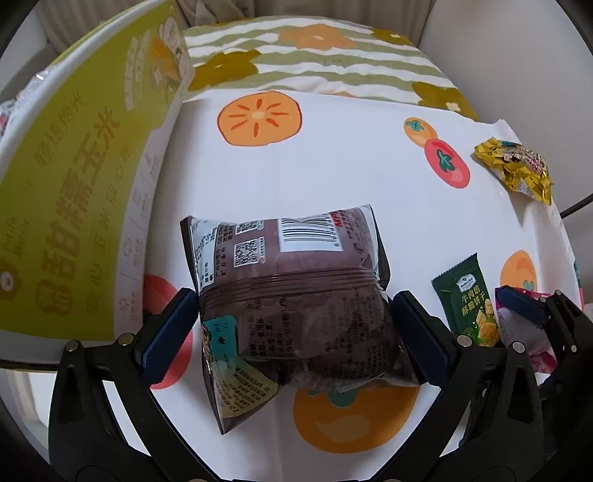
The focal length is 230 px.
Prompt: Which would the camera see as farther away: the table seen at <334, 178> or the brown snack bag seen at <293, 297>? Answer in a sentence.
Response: Between the table seen at <334, 178> and the brown snack bag seen at <293, 297>, the greater distance from the camera belongs to the table.

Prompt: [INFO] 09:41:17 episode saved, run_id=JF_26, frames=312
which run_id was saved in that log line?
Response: The run_id is JF_26.

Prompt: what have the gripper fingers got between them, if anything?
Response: a brown plastic package with a barcode

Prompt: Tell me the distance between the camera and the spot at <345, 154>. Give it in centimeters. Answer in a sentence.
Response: The z-distance from the camera to the spot at <345, 154> is 18.8 cm.

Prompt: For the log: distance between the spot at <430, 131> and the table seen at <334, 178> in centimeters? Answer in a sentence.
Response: The distance from the spot at <430, 131> to the table seen at <334, 178> is 15.2 cm.

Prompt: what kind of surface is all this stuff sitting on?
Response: It's a white surface printed with orange and red fruit and veg pictures.

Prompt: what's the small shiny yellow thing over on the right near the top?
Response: It's a small snack or candy in a yellow wrapper.

